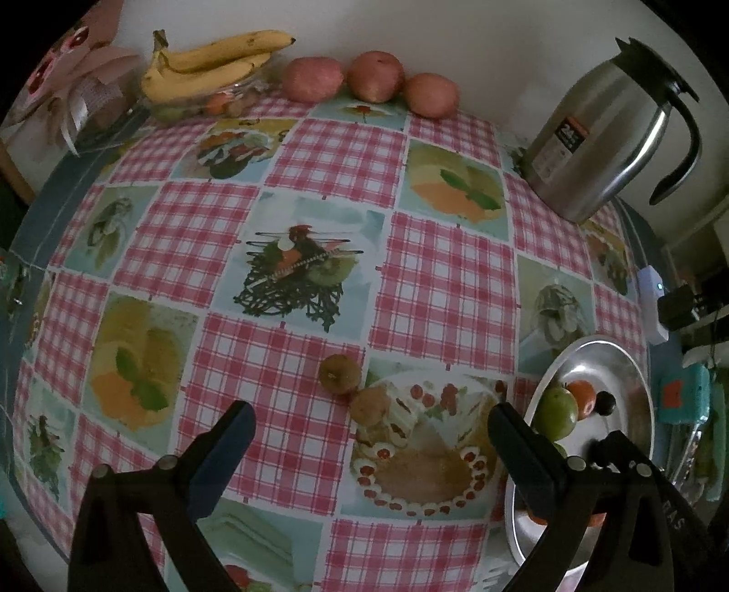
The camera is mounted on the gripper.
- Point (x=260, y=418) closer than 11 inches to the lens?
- yes
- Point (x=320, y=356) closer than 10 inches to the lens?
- yes
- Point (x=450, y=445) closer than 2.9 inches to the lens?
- no
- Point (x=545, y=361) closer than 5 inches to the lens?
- no
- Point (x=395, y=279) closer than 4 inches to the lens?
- no
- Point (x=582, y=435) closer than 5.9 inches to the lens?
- no
